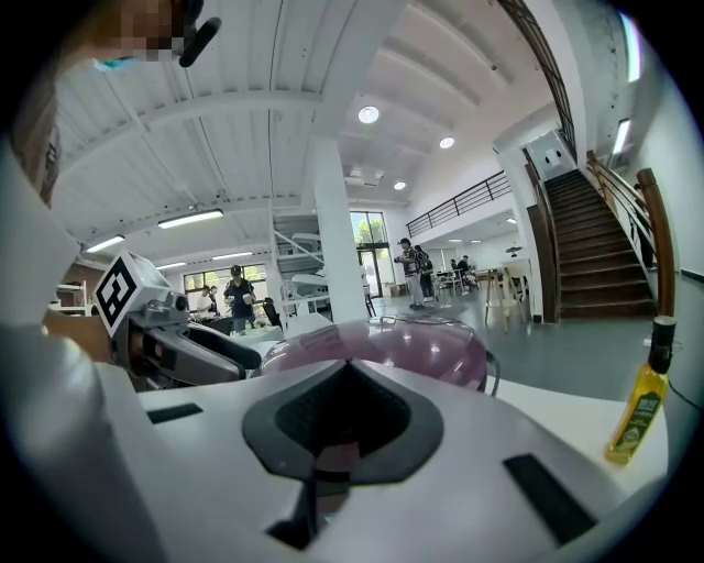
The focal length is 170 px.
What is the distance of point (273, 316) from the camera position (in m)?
3.142

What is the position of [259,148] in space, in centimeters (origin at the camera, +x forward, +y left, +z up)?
(161.9, 116.5, 163.5)

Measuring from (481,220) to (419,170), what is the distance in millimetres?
3926

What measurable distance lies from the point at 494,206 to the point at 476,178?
1.312 m

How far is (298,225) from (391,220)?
6854mm

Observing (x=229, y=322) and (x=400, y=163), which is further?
(x=400, y=163)

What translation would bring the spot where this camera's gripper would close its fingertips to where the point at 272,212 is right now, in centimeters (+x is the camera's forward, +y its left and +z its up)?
(134.1, 75.4, 68.5)

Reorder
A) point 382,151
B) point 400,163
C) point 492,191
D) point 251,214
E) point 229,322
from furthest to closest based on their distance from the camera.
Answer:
point 400,163 > point 382,151 > point 492,191 > point 251,214 > point 229,322

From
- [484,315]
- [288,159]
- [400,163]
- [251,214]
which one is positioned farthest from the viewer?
[400,163]

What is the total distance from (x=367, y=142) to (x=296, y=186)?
14.364 feet

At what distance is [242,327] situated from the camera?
2322 mm

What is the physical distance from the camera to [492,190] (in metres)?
4.289

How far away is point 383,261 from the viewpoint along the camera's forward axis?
300.62 inches

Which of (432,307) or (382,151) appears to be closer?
(432,307)

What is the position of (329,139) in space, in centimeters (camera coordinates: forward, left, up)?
(148.1, 23.9, 151.1)

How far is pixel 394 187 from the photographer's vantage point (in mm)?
7218

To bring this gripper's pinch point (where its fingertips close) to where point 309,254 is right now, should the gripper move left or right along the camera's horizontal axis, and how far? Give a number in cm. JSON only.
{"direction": "left", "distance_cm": 38.6}

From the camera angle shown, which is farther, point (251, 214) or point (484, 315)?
point (251, 214)

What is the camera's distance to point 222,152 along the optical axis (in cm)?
144.9

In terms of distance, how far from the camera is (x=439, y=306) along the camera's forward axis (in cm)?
358.0

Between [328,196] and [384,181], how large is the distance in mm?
7051

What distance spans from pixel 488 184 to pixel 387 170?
4239 millimetres

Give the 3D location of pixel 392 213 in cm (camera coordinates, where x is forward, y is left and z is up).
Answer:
(781.9, -201.5, 321.5)

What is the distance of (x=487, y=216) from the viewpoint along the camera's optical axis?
180.31 inches

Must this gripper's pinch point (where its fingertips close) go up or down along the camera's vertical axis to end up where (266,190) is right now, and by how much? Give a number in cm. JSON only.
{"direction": "up", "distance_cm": 159.7}

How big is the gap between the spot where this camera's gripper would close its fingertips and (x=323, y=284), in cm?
151.5

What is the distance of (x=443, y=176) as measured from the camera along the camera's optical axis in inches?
231.13
